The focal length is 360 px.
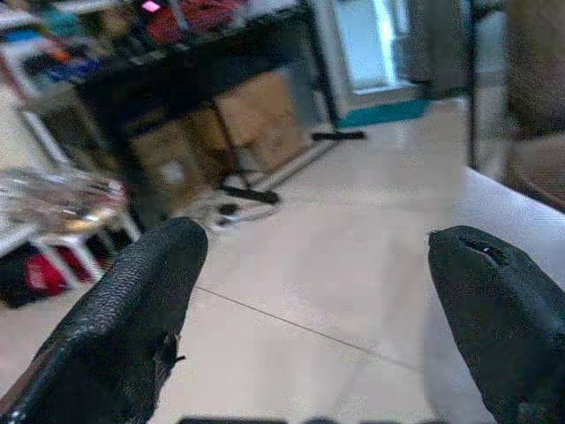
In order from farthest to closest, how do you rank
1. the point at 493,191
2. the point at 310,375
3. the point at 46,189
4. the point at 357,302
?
1. the point at 46,189
2. the point at 357,302
3. the point at 310,375
4. the point at 493,191

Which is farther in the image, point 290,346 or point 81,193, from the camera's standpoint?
point 81,193

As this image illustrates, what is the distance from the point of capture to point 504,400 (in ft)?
0.23

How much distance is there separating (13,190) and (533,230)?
1532 mm

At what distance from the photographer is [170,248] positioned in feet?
0.26

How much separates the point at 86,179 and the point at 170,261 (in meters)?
1.34

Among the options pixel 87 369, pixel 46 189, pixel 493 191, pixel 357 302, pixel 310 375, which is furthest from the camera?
pixel 46 189

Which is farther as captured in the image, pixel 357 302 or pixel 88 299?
pixel 357 302

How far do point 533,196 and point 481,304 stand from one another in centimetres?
51.7

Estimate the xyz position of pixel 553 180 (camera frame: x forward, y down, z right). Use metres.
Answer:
(0.479, -0.041, 0.353)

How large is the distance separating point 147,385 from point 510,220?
1.528ft

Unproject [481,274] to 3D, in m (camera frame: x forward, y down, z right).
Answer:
(0.077, 0.013, 0.041)

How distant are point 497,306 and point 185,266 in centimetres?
6.8

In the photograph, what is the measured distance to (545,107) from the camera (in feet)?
1.76

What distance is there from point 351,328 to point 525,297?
2.703ft

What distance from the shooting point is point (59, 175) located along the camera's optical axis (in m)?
1.17

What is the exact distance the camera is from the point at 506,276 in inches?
2.79

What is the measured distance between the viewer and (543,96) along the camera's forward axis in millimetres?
531

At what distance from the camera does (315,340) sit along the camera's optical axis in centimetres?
84.3

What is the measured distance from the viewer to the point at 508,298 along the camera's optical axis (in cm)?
6.9

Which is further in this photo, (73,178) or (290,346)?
(73,178)

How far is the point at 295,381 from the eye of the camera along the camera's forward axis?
77.4cm

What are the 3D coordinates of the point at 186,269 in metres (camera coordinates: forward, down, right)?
(0.085, 0.014, -0.024)
